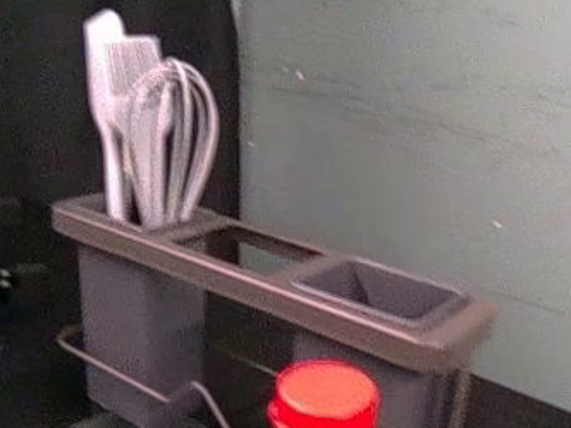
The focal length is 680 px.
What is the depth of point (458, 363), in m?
0.26
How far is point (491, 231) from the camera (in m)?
0.84
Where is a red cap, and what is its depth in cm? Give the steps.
Pixel: (325, 404)
Edge pixels: (269, 414), (375, 426)
Size in pixels = sqrt((375 - 269)^2 + (426 - 414)^2) = 107 px
Real size: about 3.0 cm
Distance = focal length * real size / size in pixels = 680 * 3.0 / 107 = 19.1 cm
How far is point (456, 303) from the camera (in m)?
0.28
